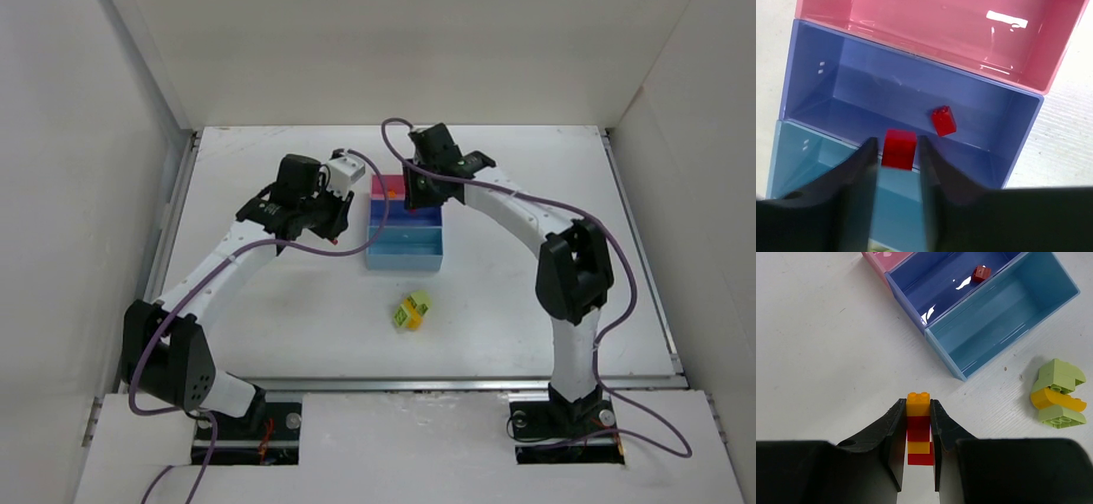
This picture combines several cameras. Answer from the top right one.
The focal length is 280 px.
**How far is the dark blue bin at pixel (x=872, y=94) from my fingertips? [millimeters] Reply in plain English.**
From the end effector fingertips to the dark blue bin at pixel (x=872, y=94) it is 116 millimeters.

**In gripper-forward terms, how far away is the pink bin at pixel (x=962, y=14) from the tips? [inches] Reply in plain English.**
The pink bin at pixel (x=962, y=14) lies ahead of the gripper tips, along the gripper axis, by 4.7 inches.

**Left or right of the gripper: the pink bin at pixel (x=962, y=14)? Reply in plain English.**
The pink bin at pixel (x=962, y=14) lies to the gripper's right.

